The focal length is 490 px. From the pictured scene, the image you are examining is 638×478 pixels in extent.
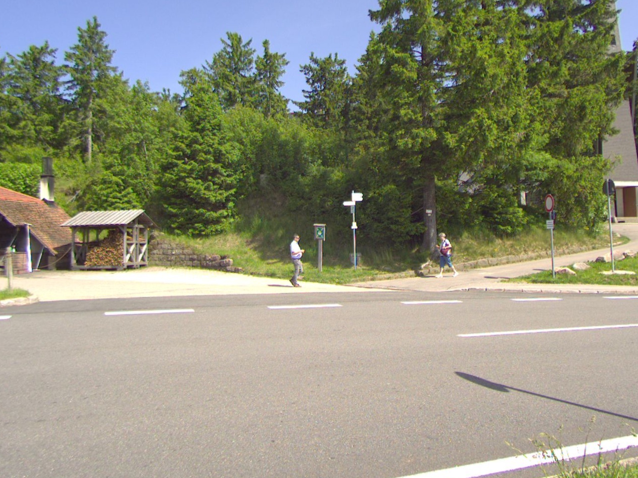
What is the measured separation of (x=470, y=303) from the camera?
10.3 m

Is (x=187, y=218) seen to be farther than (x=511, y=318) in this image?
Yes

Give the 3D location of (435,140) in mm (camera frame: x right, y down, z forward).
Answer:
(4765, -3890, 20121)

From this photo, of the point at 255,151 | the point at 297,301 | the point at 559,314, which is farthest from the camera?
the point at 255,151

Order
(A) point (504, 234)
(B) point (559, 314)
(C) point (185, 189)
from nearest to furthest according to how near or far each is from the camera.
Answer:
(B) point (559, 314), (A) point (504, 234), (C) point (185, 189)

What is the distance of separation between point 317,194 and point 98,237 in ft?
40.3

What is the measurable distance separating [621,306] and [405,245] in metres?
12.2

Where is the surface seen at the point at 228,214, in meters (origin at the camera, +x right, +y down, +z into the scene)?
(-4.99, -1.28, 26.84)

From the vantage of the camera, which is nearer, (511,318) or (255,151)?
(511,318)

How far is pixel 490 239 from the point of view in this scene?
23.0m

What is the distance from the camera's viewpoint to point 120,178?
93.5 ft

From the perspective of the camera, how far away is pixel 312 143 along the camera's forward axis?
101 ft

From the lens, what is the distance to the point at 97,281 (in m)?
17.3

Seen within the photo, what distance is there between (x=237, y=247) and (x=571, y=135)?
1778 centimetres

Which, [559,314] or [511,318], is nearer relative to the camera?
[511,318]

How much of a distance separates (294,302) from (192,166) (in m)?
17.5

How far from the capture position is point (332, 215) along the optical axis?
83.7 ft

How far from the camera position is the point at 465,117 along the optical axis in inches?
743

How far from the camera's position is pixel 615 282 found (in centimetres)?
1521

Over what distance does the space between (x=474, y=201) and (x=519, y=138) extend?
6422mm

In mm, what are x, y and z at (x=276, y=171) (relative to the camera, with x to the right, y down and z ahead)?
(-2434, -3689, 27681)

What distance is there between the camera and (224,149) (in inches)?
1087

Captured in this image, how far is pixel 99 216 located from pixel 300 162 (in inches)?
434
